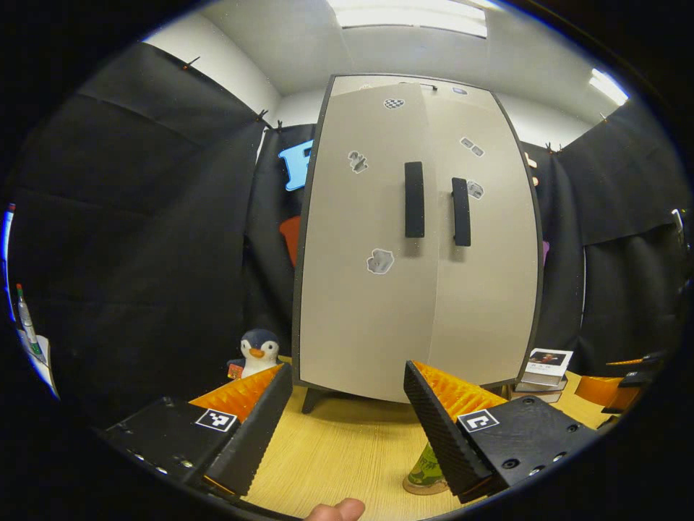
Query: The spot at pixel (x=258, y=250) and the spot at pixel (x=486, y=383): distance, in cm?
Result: 108.4 centimeters
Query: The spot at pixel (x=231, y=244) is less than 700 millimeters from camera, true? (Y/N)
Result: N
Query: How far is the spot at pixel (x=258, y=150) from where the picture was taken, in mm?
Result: 1153 millimeters
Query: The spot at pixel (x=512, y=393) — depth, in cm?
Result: 37.1 centimeters
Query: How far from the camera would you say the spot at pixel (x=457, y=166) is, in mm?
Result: 373 millimeters
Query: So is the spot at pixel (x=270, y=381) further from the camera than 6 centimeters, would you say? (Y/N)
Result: Y
